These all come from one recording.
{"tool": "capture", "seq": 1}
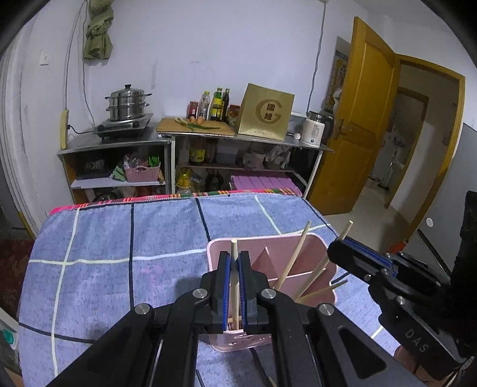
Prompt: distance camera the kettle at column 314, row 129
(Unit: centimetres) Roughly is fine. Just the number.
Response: 114

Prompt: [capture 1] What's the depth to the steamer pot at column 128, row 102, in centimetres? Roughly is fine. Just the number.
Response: 86

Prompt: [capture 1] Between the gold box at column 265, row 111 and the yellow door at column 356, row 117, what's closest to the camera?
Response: gold box

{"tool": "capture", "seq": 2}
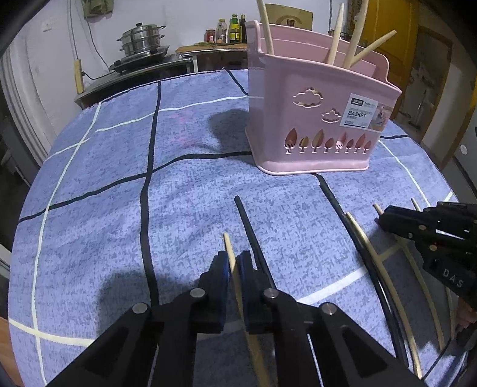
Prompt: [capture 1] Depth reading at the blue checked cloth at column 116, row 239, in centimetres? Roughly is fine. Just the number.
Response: 32

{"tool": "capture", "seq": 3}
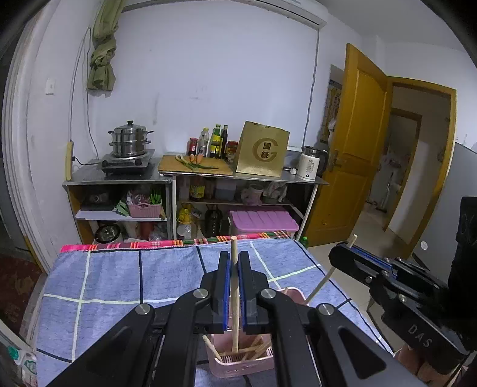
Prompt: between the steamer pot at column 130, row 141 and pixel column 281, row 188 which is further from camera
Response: pixel column 281, row 188

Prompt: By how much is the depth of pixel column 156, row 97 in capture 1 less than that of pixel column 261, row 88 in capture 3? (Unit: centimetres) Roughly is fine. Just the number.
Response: 19

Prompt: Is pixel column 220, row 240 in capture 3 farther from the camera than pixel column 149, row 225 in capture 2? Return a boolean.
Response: true

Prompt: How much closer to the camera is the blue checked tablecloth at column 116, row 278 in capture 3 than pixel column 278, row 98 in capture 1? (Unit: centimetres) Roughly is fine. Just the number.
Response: 62

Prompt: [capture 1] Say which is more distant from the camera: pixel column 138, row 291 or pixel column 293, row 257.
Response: pixel column 138, row 291

